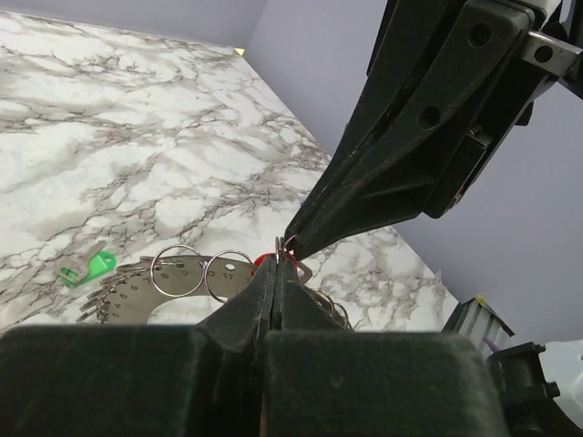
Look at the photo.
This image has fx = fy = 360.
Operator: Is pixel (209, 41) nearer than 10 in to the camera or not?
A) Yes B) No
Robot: B
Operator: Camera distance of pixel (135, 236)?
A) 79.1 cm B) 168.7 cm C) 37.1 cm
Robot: C
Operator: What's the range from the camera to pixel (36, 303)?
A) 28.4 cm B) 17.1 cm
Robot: A
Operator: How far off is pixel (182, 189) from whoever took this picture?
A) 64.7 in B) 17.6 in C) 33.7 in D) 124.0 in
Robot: B
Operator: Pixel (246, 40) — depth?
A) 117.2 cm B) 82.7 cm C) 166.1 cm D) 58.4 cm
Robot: B
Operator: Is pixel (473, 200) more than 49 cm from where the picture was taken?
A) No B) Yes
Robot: B
